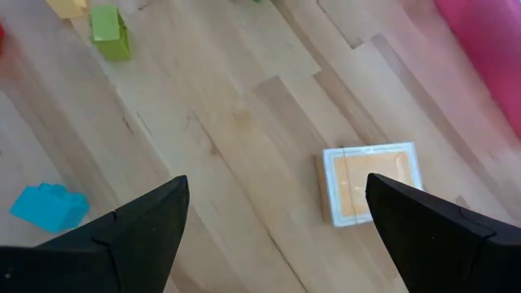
Could you tell me how far to the left or right the white-and-orange card pack @ (352, 184) is from the fingers (millimetres)? Roughly is fine. Answer: Right by 69mm.
What is the depth gap between the gripper fingertips and the white-and-orange card pack @ (352, 184), along the approach direction only (millimetres)? Roughly is fine. Answer: Approx. 108mm.
